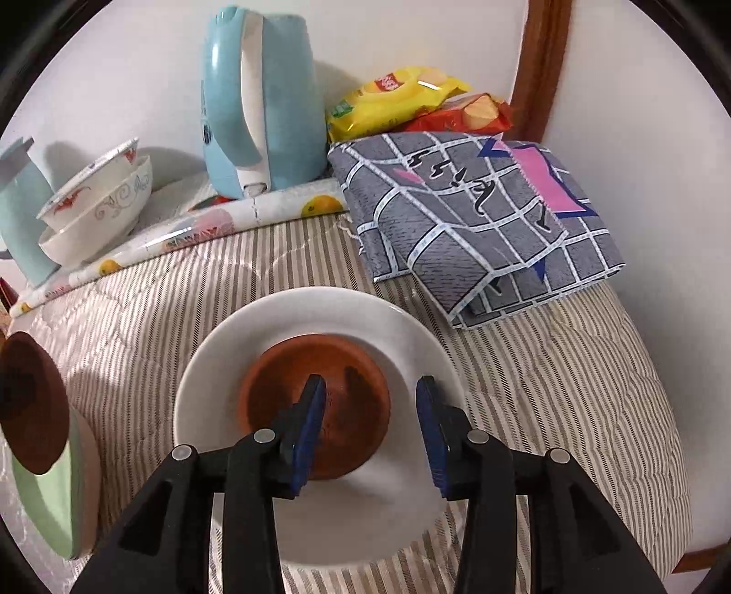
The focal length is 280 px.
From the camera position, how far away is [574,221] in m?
0.219

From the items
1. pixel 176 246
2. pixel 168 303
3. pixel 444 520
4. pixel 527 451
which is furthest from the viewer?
pixel 176 246

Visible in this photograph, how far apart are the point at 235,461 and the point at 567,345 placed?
235mm

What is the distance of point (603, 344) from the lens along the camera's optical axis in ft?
0.624

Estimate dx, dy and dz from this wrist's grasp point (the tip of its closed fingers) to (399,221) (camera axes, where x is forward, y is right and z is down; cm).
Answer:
(4.3, 1.6, -9.3)

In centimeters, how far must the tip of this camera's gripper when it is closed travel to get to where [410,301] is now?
9.2

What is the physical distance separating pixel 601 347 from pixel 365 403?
0.722ft

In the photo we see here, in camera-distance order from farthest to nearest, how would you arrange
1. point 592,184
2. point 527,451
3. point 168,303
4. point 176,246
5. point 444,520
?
point 592,184 > point 176,246 > point 168,303 > point 527,451 > point 444,520

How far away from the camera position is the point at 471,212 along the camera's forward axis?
207 millimetres

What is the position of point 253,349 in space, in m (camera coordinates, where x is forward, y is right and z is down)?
(0.127, -0.057, 0.019)

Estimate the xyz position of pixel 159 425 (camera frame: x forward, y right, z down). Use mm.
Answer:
(140, -145, 78)

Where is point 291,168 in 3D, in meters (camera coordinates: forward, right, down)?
(0.249, -0.080, -0.144)

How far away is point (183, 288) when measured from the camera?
0.205 m

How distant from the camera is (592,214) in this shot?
22.2 centimetres

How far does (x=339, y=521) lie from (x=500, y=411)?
0.392ft

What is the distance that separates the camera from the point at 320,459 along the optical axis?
106 mm

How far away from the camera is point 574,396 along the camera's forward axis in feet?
0.534

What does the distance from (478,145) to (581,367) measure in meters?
0.214

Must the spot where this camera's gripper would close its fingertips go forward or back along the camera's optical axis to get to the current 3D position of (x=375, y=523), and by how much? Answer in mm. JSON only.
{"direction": "back", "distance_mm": 39}

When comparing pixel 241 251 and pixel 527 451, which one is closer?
pixel 527 451

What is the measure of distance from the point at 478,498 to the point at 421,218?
0.151 meters

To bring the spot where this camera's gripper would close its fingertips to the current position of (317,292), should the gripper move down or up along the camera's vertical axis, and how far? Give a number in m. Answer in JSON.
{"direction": "up", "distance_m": 0.045}

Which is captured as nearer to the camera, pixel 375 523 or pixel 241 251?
pixel 375 523

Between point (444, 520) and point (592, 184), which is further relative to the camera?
point (592, 184)

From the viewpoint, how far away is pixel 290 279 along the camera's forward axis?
0.702 ft

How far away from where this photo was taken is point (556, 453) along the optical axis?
63mm
